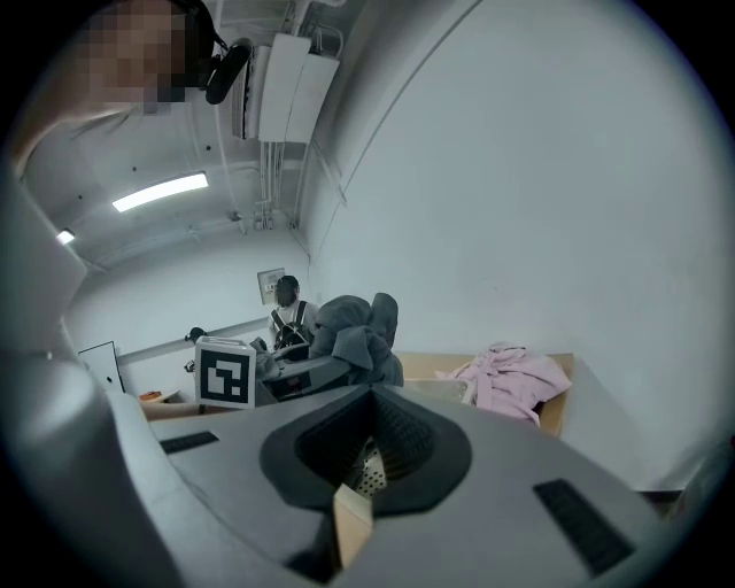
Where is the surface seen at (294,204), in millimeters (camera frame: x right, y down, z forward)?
(-1303, -1578, 2654)

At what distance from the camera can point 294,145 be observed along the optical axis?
5.774 feet

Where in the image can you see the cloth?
(351, 326)

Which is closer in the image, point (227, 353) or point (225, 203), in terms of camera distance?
point (227, 353)

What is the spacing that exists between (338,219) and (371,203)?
2.059 feet

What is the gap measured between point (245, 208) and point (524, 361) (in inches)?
137.12

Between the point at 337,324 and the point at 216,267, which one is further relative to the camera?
the point at 216,267

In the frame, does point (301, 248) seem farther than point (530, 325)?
Yes

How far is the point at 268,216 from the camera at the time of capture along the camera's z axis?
256.9 centimetres

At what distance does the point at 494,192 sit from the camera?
0.504 meters

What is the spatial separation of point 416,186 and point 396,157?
0.804ft

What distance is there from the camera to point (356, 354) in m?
0.193

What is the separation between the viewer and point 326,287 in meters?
2.573

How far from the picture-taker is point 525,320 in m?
0.524

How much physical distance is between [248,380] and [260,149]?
275.5 cm

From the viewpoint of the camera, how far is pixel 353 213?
1.396 m

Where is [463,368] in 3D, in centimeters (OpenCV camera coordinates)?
(25.5, 19.7, 42.5)

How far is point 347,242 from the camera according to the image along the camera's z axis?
1.621 meters
